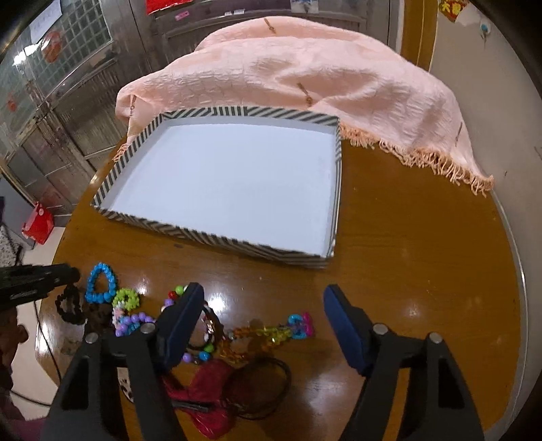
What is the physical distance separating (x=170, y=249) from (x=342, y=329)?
203 mm

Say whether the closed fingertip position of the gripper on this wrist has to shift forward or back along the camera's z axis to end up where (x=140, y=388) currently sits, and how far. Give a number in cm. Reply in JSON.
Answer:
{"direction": "back", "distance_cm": 8.8}

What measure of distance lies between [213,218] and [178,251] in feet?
0.186

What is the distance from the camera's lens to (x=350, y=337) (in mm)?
72

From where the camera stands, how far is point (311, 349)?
16.0 centimetres

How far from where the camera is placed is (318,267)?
18.9cm

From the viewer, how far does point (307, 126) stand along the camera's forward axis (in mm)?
292

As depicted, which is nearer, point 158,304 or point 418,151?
point 158,304

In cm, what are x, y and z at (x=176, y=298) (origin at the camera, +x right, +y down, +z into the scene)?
(-8.6, 6.7, 19.0)

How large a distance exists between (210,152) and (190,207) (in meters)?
0.101

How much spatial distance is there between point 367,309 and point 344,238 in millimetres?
80

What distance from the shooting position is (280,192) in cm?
24.3

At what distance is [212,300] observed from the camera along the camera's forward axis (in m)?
0.191

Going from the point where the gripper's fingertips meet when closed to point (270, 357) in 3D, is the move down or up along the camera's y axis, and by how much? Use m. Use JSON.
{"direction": "down", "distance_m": 0.074}

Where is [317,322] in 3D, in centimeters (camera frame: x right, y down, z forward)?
(5.0, 8.2, 17.2)

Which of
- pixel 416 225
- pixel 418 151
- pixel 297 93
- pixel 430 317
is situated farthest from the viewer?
pixel 297 93

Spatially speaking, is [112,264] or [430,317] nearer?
[430,317]

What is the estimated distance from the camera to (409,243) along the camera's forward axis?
198 mm

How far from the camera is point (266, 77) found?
301 mm

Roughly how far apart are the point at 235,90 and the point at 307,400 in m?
0.450

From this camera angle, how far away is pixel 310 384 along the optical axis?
0.468 feet

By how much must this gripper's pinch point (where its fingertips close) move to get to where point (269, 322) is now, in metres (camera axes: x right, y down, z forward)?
(0.005, 0.046, 0.047)

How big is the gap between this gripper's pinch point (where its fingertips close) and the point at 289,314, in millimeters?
67

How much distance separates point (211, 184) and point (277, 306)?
17.2cm

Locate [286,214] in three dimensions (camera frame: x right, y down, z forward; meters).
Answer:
(0.027, -0.019, 0.228)

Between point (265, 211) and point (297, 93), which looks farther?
point (297, 93)

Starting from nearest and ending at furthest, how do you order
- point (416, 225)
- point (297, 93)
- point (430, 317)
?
point (430, 317) < point (416, 225) < point (297, 93)
